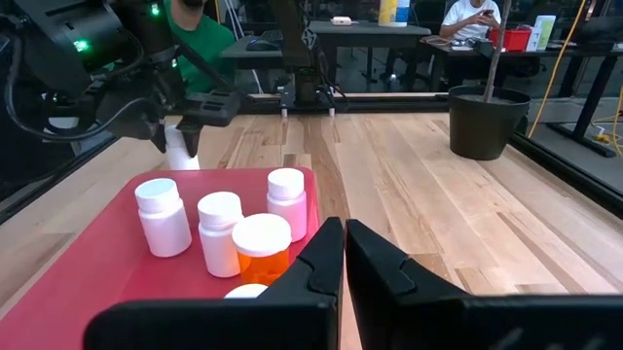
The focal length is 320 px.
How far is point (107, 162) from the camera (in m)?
0.516
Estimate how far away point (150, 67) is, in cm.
33.2
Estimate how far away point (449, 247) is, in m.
0.332
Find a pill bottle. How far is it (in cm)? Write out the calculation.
Pixel: (161, 203)
Edges: (151, 179), (175, 254)
Size in the image = √((175 − 151)² + (254 − 179)²) = 79 px
True size ≈ 7.8 cm
Depth = focal length × true size / size in the image = 320 × 7.8 / 79 = 31.6 cm
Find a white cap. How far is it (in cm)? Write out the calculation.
Pixel: (260, 233)
Edges: (232, 240), (290, 230)
Size in the image = √((290 − 232)² + (240 − 230)²) = 59 px
True size ≈ 4.4 cm
Depth = focal length × true size / size in the image = 320 × 4.4 / 59 = 23.9 cm
